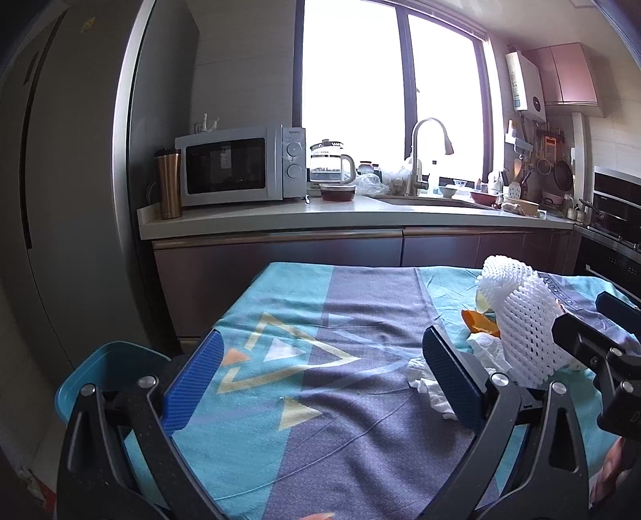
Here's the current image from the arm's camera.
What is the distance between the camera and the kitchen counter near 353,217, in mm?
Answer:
649 millimetres
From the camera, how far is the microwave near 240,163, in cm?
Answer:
71.5 centimetres
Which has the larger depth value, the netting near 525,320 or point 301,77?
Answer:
point 301,77
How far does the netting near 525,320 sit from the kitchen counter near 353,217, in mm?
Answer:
513 millimetres
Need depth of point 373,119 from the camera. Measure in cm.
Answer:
121.4 centimetres
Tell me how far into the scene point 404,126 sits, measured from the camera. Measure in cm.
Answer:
124.6 centimetres
